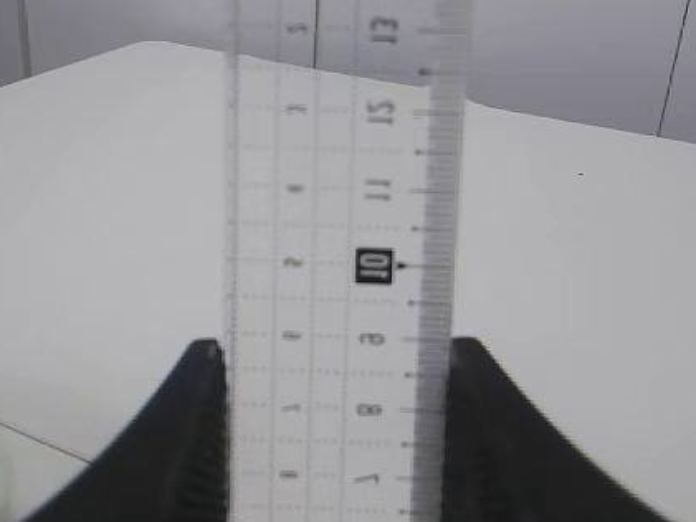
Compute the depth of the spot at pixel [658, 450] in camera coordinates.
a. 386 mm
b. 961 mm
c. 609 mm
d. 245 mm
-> a. 386 mm
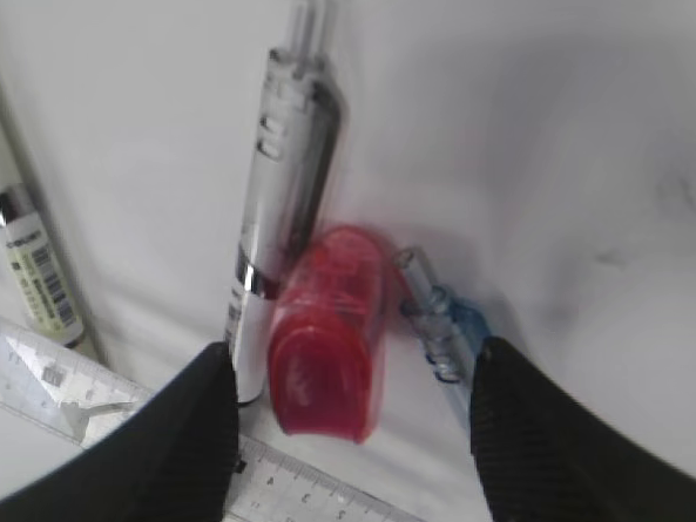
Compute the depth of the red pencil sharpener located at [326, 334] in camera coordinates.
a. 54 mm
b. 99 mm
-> b. 99 mm
